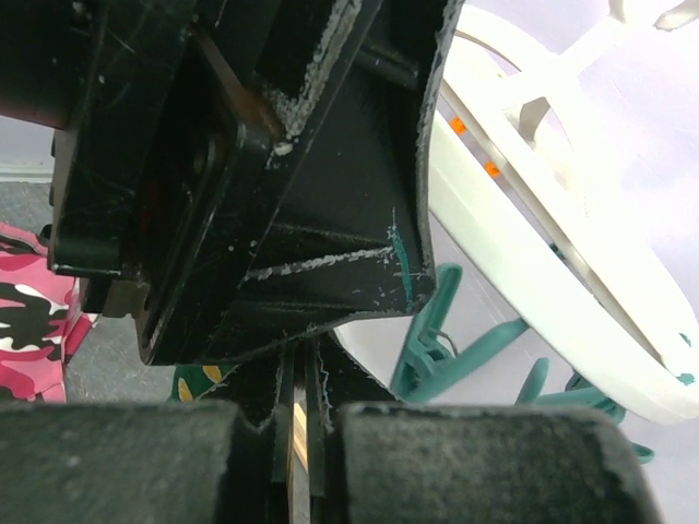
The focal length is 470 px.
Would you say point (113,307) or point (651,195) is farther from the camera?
point (651,195)
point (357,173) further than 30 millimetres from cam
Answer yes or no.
yes
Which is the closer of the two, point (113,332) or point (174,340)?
point (174,340)
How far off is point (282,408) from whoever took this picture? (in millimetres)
approximately 75 millimetres
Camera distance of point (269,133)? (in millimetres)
approximately 63 millimetres
